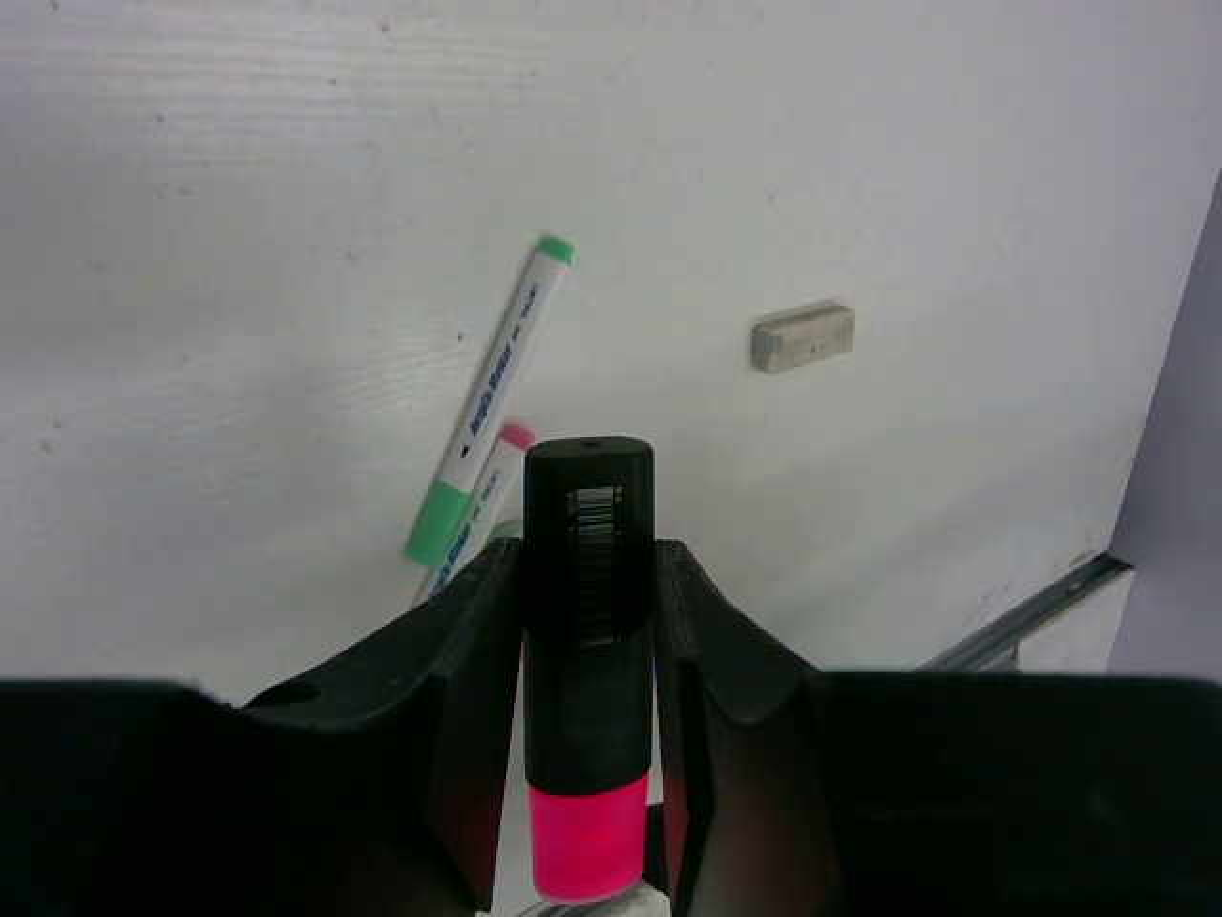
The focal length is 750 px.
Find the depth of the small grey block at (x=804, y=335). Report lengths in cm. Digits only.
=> 32.9
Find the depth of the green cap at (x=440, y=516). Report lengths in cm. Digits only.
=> 26.4
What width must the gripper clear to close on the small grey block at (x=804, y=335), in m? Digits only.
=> 0.025
